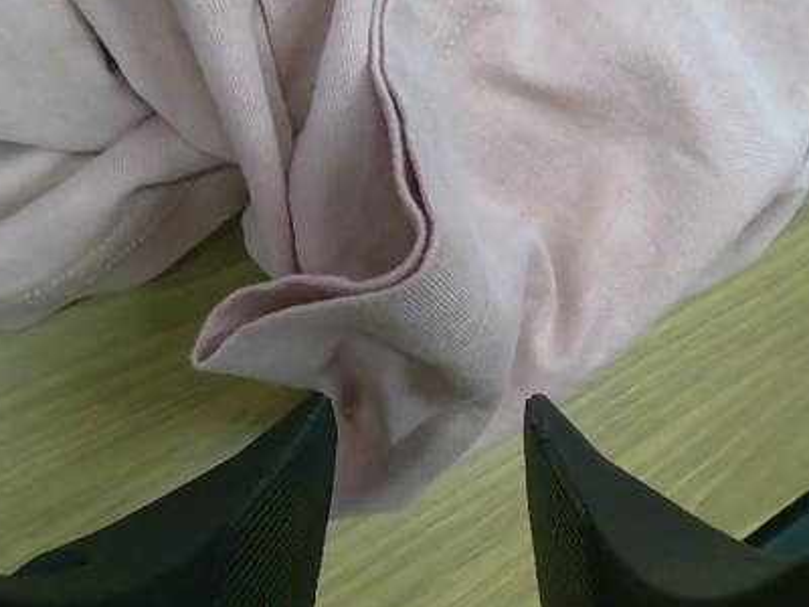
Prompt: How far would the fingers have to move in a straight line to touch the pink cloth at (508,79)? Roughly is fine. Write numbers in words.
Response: eight centimetres

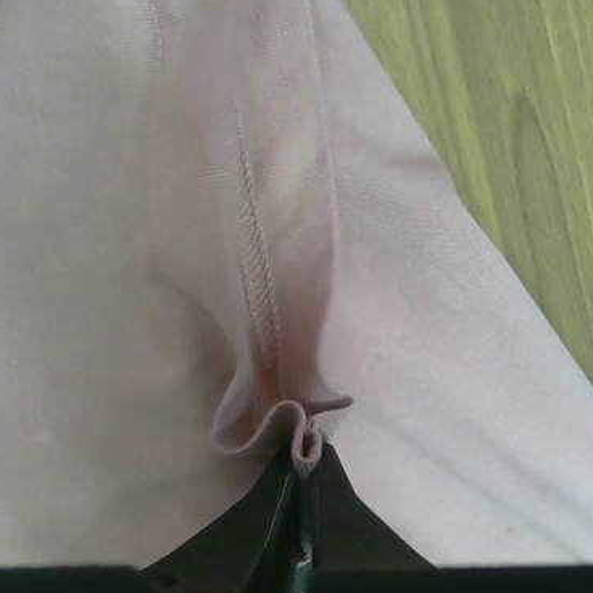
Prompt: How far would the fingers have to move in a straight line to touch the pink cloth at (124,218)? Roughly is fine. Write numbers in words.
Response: seven centimetres

